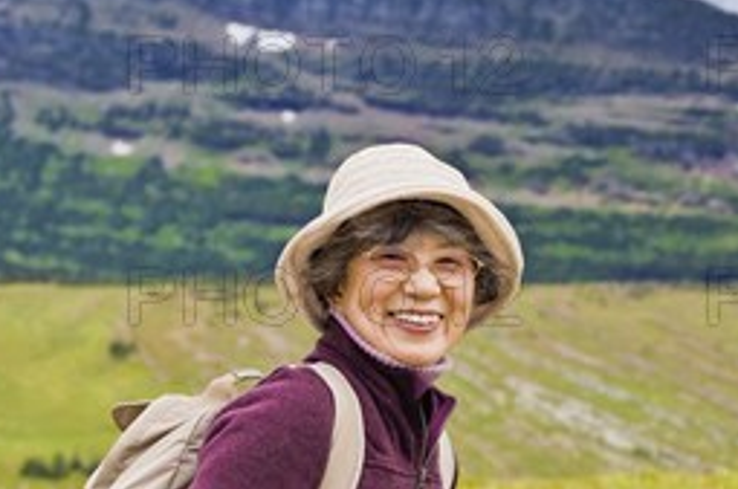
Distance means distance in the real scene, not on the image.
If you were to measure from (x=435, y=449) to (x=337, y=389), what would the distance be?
2.51 ft

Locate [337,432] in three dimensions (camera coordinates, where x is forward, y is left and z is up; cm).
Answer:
(525, 12, -71)

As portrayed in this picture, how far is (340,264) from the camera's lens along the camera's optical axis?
5.77m

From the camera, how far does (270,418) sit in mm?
5121

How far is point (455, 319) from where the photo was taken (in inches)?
231

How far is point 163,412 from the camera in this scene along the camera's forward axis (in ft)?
18.1

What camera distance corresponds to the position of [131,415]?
608 centimetres

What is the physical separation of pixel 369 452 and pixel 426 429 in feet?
1.49

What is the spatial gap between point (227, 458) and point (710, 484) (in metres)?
30.9

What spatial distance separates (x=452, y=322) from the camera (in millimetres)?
5846

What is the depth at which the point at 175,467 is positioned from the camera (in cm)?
522

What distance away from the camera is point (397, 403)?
18.6 ft

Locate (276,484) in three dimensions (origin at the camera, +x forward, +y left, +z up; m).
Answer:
(5.03, 0.33, -0.86)

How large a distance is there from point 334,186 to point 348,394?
3.40 feet

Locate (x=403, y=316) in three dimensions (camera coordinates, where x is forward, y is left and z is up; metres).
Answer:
(5.67, -0.14, -0.29)

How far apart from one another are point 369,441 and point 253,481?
0.61 m

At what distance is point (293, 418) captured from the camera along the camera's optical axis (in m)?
5.15
